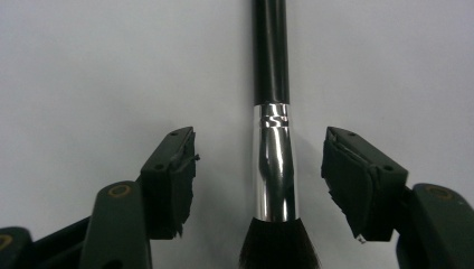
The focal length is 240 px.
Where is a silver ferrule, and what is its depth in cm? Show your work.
Position in the image: (274, 154)
Edge pixels: (271, 104), (277, 221)
Size in pixels = √((277 - 271)² + (221 - 104)²) = 117 px
Real size ≈ 5.0 cm
Depth = focal length · real size / size in pixels = 240 · 5.0 / 117 = 10.3 cm
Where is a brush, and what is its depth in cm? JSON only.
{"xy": [277, 248], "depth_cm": 10.1}
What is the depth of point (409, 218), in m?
0.062
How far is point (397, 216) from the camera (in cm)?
6.7
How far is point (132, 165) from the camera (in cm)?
12.3
